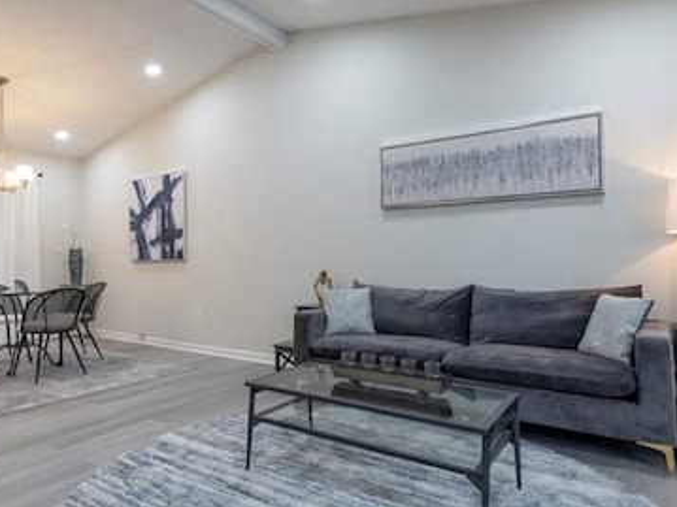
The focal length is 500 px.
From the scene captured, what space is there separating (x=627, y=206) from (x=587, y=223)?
25cm

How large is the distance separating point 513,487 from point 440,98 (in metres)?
2.93

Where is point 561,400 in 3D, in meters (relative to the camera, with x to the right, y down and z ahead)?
(1.18, 0.80, 2.96)

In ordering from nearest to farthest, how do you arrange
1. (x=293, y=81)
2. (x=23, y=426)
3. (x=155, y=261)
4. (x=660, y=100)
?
(x=23, y=426), (x=660, y=100), (x=293, y=81), (x=155, y=261)

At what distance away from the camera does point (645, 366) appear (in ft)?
9.19

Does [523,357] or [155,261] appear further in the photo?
[155,261]

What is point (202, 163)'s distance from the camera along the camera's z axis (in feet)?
18.0

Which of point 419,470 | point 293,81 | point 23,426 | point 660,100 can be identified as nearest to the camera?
point 419,470

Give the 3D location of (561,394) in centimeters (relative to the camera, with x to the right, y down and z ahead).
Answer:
(118, 77, 296)

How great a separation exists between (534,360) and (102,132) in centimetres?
570

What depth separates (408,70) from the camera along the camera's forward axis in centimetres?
434

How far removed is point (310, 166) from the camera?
4796 mm

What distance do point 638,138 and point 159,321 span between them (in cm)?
501

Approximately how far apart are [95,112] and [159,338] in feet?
9.22

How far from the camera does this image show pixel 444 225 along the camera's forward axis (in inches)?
166

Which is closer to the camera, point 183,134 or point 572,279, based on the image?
point 572,279

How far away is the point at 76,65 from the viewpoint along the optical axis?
4529 millimetres

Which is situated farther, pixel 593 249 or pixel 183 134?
pixel 183 134

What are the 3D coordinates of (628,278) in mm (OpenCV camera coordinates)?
(1871, 157, 3614)

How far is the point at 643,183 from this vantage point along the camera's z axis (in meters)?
3.58

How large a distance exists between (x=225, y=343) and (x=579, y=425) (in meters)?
3.47

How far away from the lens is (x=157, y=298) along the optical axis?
235 inches

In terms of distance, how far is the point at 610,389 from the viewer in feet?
9.30
